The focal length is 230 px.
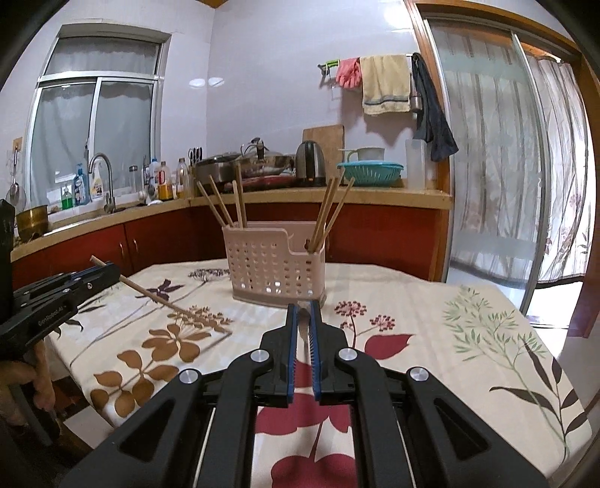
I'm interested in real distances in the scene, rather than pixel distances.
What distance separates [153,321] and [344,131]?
4.036ft

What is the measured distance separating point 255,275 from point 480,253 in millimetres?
1398

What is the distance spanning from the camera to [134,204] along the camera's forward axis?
117.8cm

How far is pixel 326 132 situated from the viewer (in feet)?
3.801

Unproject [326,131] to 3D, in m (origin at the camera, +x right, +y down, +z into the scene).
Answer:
(0.135, -0.683, 1.158)

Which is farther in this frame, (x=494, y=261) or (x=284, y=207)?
(x=494, y=261)

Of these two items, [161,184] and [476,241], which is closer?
[476,241]

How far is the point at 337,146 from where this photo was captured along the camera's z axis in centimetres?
113.6

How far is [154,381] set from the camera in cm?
21.9

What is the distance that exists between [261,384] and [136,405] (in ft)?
0.837

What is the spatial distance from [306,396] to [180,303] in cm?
33.4

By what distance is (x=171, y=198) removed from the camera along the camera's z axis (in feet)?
4.256

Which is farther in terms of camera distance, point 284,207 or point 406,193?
point 284,207

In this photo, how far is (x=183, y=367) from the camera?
0.833 ft

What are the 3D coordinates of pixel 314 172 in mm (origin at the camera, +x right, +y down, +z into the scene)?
(53, -371, 1009)

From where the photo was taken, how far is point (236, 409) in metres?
0.049

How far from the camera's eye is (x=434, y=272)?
63.1 cm

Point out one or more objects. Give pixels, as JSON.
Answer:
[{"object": "chopstick", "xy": [157, 297]}]
